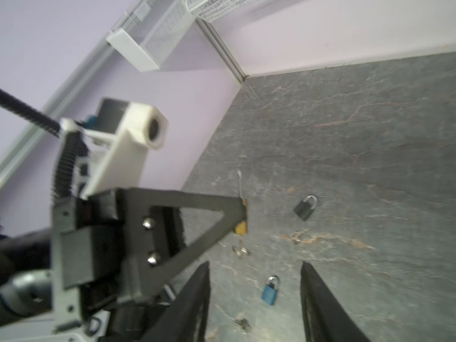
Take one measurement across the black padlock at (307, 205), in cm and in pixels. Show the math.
Real size ≈ 5.4 cm
Edges: (298, 216), (316, 196)
Size in the image = √((316 - 298)² + (216 - 196)²) = 27 px
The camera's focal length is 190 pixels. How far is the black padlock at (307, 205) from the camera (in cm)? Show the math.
Depth = focal length × real size / size in the image = 190 × 5.4 / 27 = 38.0 cm
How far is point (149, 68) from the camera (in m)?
0.520
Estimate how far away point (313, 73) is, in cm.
58.9
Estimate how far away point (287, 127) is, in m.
0.542
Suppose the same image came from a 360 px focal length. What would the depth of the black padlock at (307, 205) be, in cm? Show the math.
Depth = focal length × real size / size in the image = 360 × 5.4 / 27 = 72.0 cm
